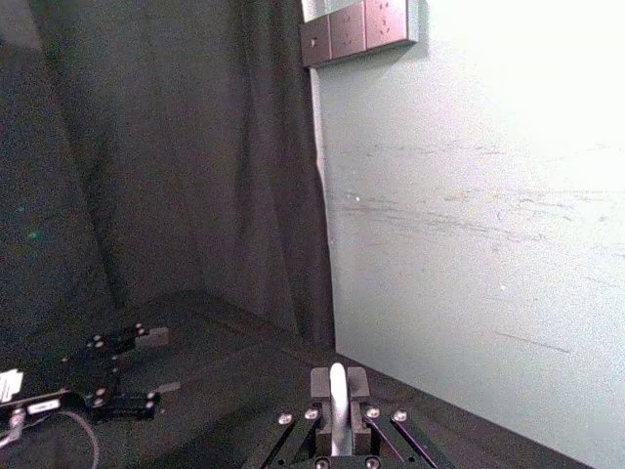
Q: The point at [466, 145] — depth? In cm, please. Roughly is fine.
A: 68
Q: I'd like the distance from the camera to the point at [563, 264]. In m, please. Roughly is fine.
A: 0.61
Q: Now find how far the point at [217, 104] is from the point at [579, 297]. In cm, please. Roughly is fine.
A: 76
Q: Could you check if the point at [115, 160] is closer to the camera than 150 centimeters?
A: yep
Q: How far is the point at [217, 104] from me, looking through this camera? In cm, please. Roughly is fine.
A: 82
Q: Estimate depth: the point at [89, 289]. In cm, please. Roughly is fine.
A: 77
